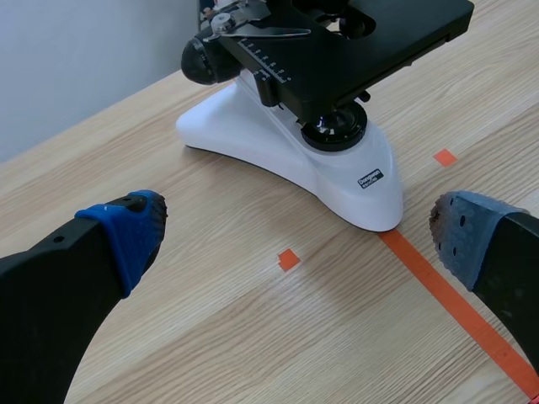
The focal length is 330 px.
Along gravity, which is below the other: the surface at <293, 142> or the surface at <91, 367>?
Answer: surface at <91, 367>
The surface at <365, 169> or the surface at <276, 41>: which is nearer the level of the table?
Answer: surface at <365, 169>
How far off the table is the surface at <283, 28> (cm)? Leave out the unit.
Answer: 18.6
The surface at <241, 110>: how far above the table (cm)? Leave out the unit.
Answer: 6.0
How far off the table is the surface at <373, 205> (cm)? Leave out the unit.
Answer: 4.2
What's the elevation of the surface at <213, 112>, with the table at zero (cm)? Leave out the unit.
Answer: 5.5
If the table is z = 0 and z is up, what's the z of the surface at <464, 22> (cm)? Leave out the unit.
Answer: 17.7
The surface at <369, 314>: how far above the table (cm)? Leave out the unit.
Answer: 0.0
